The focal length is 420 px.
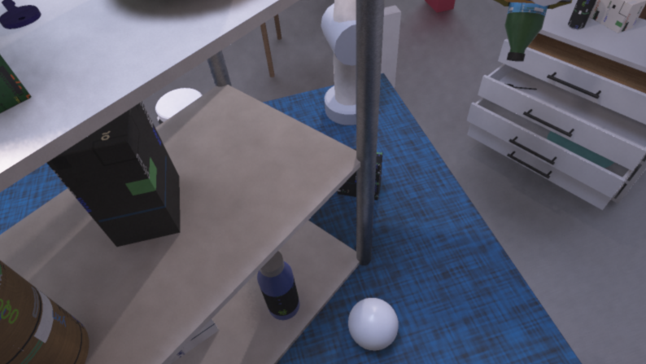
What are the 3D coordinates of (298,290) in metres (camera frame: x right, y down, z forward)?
(-0.035, 0.153, 0.592)

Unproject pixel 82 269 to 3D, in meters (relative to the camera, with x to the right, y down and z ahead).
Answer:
(-0.225, 0.082, 0.385)

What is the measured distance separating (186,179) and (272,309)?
0.211 meters

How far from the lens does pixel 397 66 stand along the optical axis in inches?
90.12

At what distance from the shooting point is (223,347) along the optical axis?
21.51 inches

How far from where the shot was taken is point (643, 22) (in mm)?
1458

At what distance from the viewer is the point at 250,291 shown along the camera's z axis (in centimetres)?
59.4

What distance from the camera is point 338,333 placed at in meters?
0.557

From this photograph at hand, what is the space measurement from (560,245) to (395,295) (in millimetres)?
1210

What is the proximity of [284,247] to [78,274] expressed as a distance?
12.06 inches

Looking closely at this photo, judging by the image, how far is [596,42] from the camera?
1.401 m

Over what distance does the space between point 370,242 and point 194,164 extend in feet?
0.852

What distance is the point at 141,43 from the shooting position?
225 mm

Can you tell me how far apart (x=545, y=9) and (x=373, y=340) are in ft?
2.154

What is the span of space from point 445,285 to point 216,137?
0.372m

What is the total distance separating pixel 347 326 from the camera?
56.3 cm

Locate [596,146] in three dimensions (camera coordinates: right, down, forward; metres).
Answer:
(0.870, -0.114, 1.352)

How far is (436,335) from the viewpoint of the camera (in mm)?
549
